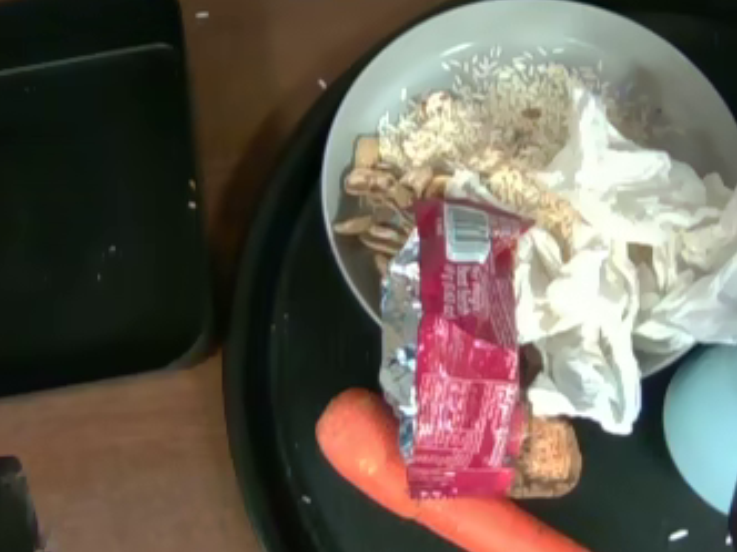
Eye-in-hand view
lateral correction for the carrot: Right
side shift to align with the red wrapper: Right: 24 millimetres
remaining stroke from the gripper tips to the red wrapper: 134 millimetres
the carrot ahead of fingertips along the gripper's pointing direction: 121 millimetres
